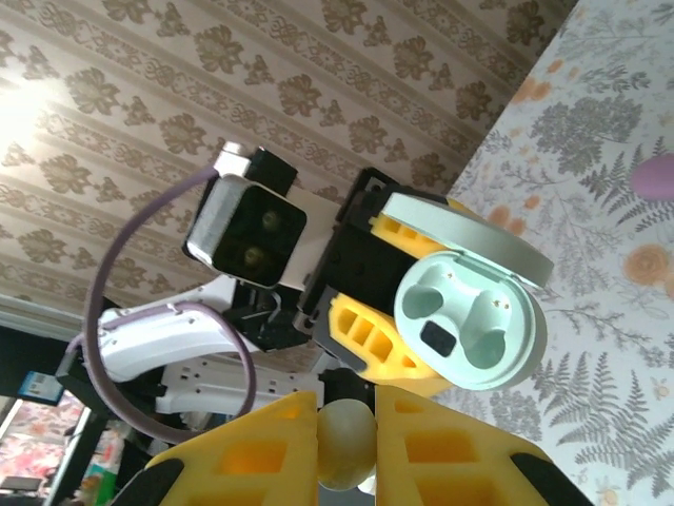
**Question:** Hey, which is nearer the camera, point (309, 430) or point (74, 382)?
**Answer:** Point (309, 430)

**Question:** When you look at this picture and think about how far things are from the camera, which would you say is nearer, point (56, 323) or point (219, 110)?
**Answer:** Point (219, 110)

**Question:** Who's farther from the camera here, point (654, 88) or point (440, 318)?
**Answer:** Point (654, 88)

